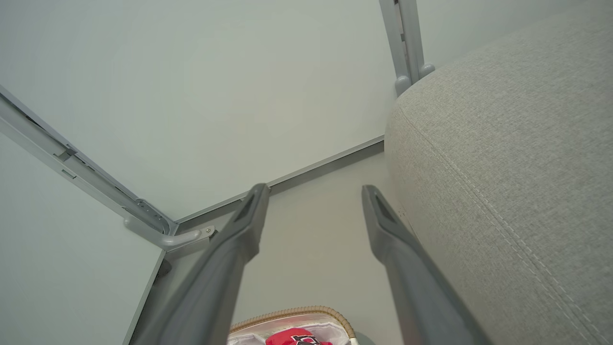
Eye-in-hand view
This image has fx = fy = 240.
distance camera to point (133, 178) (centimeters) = 77.9
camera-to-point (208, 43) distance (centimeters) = 55.1
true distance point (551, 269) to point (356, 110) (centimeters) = 58.4
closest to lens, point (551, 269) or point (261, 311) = point (551, 269)
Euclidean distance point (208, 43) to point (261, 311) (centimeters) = 67.2
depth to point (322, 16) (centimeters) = 53.4
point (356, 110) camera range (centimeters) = 68.5
